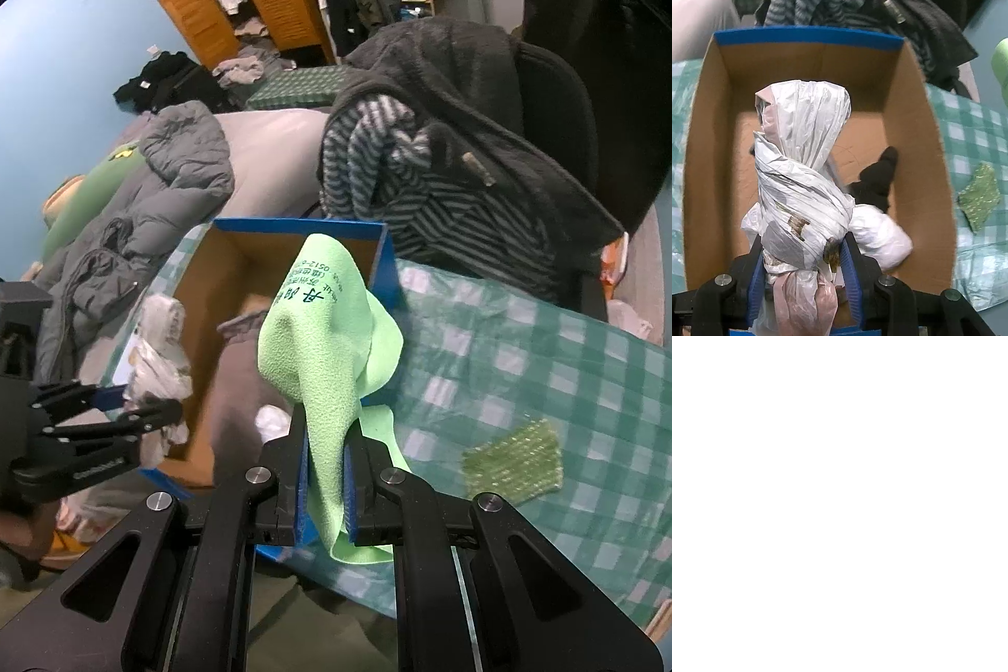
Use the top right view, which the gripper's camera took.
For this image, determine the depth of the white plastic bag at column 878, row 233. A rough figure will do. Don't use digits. Twenty-one centimetres
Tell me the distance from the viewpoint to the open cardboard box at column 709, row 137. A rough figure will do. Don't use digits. Twenty centimetres
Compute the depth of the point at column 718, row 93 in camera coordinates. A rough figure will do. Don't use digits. Twenty-three centimetres
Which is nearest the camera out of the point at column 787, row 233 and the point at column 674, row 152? The point at column 787, row 233
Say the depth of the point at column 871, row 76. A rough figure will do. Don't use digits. Thirty centimetres
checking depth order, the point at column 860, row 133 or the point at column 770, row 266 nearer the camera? The point at column 770, row 266
